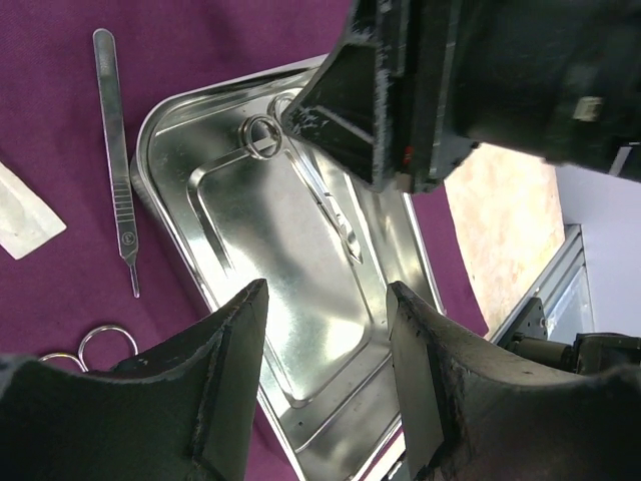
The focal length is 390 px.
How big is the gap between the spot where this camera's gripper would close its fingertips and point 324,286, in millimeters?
132

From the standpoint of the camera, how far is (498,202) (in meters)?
0.46

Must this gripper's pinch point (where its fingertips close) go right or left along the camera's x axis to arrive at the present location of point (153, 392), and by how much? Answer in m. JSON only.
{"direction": "left", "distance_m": 0.025}

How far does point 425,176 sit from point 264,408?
0.14 meters

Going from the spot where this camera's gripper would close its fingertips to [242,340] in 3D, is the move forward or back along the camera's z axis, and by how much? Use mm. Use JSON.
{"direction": "back", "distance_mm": 42}

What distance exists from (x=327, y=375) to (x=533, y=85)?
0.751ft

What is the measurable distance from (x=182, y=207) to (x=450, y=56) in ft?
0.50

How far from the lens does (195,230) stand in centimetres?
21.8

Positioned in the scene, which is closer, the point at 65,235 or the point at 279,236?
the point at 65,235

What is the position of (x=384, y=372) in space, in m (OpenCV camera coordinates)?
(0.048, 0.107, 0.318)

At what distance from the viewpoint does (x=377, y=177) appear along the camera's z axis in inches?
6.62

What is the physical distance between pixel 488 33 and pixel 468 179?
0.31 metres

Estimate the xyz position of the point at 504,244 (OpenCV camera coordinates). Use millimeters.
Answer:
(217, 4, 473)

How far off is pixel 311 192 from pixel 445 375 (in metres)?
0.21

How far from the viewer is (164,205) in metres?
0.17

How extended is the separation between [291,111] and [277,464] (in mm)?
221

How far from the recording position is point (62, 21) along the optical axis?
174 millimetres

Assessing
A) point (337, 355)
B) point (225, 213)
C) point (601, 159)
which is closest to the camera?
point (601, 159)

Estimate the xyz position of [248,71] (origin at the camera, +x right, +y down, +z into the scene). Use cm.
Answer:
(-4.7, -10.3, 23.7)

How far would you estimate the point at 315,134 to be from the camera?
19.9 centimetres

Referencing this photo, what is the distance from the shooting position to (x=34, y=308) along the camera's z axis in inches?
6.68

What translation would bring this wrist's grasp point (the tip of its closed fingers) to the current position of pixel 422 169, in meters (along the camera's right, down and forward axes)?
(0.036, -0.047, 0.002)

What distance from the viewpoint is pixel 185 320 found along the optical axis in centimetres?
21.5

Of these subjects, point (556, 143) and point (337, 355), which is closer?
point (556, 143)

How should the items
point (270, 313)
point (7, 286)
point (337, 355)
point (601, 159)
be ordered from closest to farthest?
point (601, 159) < point (7, 286) < point (270, 313) < point (337, 355)

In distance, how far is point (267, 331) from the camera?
0.25 metres
